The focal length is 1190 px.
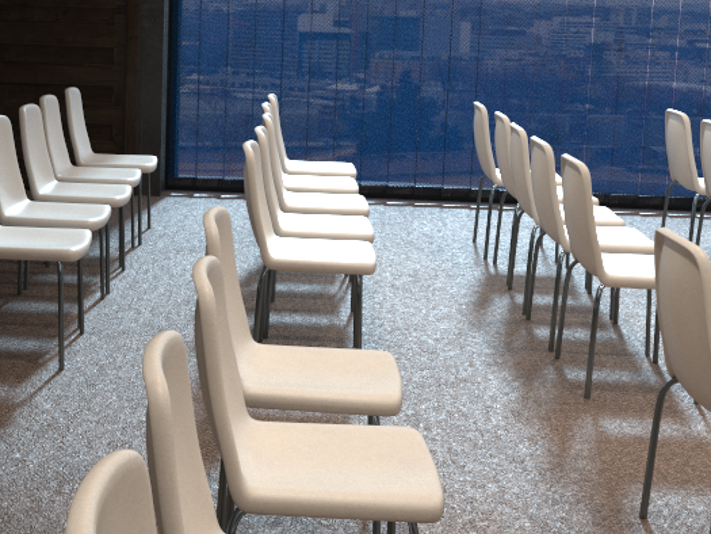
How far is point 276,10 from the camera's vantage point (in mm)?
8604

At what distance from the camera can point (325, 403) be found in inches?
122

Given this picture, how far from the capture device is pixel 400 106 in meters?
8.78

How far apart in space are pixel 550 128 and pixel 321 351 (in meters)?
5.77

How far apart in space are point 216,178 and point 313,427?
6161mm

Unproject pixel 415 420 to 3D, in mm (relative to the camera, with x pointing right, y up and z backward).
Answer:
(206, -542, -4349)

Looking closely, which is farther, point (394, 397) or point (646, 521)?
point (646, 521)

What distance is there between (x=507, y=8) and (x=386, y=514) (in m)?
6.71

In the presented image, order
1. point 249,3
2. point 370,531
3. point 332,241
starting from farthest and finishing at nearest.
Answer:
point 249,3 > point 332,241 > point 370,531

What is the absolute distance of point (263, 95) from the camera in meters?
8.73

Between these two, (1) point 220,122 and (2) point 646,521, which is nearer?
(2) point 646,521

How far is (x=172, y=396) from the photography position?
2.11 metres

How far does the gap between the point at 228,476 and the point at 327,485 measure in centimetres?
22

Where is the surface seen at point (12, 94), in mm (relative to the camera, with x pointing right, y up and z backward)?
(-2515, 1262, -8467)

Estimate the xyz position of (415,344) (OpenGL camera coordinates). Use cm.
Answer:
(25, -33, -528)

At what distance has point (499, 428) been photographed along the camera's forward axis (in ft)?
14.2

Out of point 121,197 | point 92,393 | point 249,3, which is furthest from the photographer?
point 249,3

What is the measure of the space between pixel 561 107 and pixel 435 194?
3.65 feet

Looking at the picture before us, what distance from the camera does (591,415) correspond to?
14.9 ft

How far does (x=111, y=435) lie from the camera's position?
13.2 feet

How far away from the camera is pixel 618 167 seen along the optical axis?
29.3 feet

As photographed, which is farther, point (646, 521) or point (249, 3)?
point (249, 3)

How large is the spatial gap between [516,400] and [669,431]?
1.82 ft
